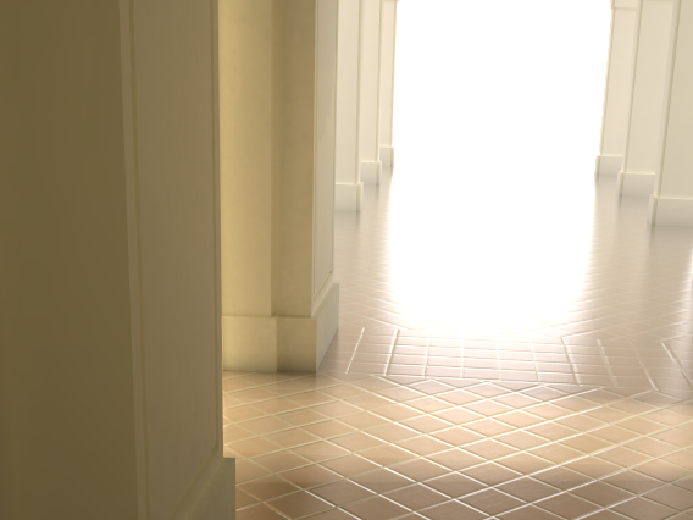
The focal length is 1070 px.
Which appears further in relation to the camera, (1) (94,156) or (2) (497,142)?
(2) (497,142)

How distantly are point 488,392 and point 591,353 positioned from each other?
1.58m

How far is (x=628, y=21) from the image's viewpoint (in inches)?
931

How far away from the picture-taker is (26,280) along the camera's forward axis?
12.3 ft

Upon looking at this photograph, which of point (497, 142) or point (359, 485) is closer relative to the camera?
point (359, 485)

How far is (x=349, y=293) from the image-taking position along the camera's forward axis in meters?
11.2

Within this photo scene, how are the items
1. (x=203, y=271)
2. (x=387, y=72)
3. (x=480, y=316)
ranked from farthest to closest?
(x=387, y=72) → (x=480, y=316) → (x=203, y=271)

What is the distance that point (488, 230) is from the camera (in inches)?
621

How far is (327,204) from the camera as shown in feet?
29.7

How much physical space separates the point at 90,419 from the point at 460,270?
29.9ft

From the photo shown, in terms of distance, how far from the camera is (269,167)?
805 cm

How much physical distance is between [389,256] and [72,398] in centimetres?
971

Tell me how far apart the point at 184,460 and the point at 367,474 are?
1956mm

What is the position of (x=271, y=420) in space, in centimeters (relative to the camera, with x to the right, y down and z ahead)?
(-51, 108, 717)

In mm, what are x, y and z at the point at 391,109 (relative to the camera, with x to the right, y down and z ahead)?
(1016, -3354, 24596)

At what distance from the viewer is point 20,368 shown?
3.81 meters

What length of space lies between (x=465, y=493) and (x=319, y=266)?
3090 mm

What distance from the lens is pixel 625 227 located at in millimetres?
16412

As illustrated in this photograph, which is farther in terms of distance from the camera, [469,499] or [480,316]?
[480,316]

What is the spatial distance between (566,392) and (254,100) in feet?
10.4

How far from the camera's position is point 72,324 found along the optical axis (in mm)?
3756

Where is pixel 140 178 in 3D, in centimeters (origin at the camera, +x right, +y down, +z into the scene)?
(-71, -28, 381)

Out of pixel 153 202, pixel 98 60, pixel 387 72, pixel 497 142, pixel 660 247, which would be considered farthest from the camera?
pixel 497 142
